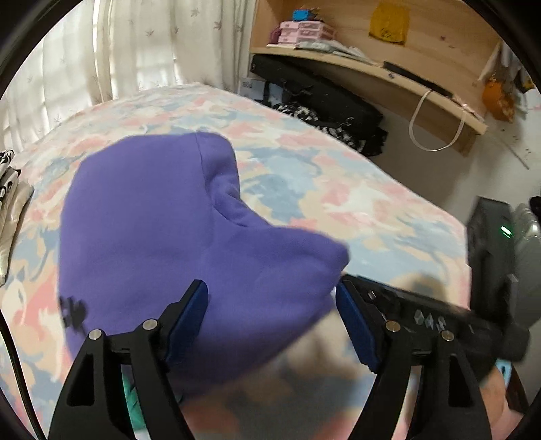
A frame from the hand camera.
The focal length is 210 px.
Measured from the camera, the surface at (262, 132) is 47.5 cm away.
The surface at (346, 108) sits 70.9 cm from the camera.
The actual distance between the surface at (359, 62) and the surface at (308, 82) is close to 27.9 cm.
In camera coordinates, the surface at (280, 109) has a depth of 89.9 cm.
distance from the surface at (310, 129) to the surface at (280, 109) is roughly 49.4 cm
